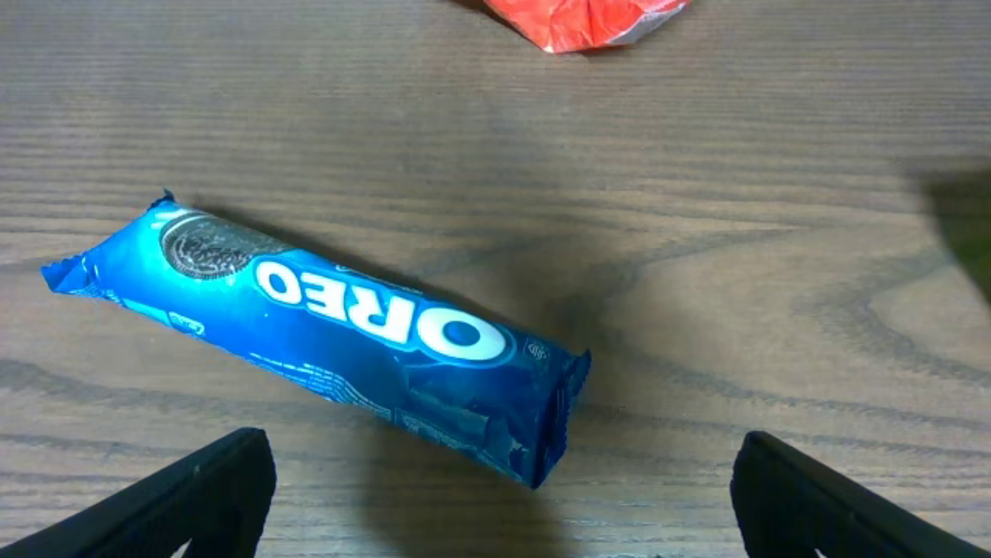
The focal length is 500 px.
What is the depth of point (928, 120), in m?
0.233
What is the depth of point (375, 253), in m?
0.215
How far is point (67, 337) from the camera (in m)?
0.204
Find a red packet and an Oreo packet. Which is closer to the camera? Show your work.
Red packet: at (565, 25), depth ≈ 23.8 cm
Oreo packet: at (466, 380), depth ≈ 15.8 cm
Depths: 15.8 < 23.8
Answer: Oreo packet
